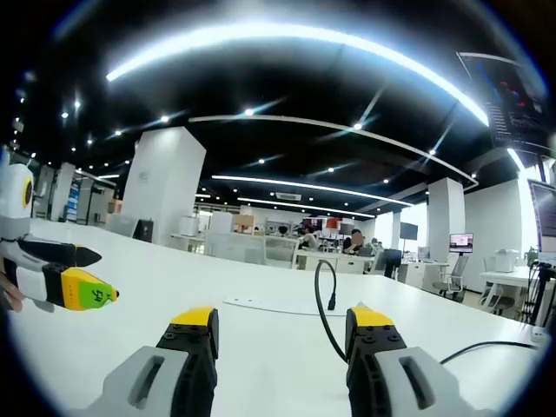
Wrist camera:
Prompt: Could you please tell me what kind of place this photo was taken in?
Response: It appears to be a large, open-plan office or workspace.

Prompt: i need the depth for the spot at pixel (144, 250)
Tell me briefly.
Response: Around 0.73 meters.

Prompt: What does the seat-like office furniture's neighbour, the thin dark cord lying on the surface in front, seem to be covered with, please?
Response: Black plastic or rubber

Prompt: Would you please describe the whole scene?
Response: Two gripper fingers with yellow tips reach in from the bottom edge over a broad white surface with a dark cable on it, and another device with a yellow-green tip is at the left. Behind them is a big room with white pillars, desks, chairs and screens. Long bright strips of light run across a dark ceiling.

